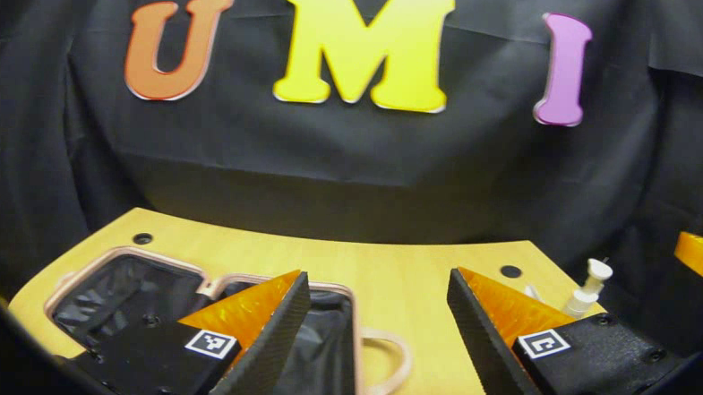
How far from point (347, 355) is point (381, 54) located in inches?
21.62

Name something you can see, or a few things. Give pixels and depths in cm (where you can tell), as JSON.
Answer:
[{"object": "wooden table", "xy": [405, 257], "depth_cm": 58.3}, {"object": "pink-rimmed suitcase", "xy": [355, 356]}, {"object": "case", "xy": [135, 286]}, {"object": "white pump bottle", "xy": [583, 303]}]

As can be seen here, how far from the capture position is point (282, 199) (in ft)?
1.91

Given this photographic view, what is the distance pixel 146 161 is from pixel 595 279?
0.96 meters

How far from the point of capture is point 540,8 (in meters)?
0.38

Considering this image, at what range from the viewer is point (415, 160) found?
0.53 metres

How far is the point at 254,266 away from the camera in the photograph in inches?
20.15

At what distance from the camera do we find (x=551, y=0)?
360 mm

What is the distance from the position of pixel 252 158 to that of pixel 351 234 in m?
0.28

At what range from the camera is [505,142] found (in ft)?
1.68

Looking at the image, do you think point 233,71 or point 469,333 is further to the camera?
point 233,71

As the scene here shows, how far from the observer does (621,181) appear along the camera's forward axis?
0.52 m

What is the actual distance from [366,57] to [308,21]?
0.14 metres

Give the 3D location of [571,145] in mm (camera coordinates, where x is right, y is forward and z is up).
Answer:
(512, 507, 117)

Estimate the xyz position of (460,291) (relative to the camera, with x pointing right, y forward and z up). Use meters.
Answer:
(0.050, 0.123, -0.053)

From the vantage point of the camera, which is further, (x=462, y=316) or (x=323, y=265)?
(x=323, y=265)

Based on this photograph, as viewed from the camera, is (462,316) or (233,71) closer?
(462,316)

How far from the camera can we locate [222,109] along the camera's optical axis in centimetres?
51.6
